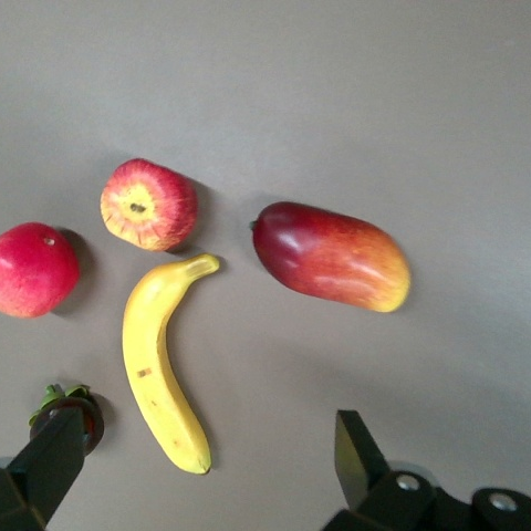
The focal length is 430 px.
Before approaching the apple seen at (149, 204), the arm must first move 5.2 cm to the left and 9.7 cm up.
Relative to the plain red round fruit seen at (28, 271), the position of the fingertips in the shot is lower.
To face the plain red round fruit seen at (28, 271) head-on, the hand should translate 15.1 cm to the left and 4.6 cm up.
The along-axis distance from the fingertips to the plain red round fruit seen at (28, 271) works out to 17.2 cm.
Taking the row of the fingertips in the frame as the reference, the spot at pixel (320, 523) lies below it.
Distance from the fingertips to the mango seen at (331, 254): 16.8 cm.
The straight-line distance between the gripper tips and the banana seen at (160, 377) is 20.0 cm.
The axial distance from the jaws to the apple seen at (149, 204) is 15.3 cm.
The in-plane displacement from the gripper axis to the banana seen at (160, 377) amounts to 5.2 cm to the left and 4.4 cm down.
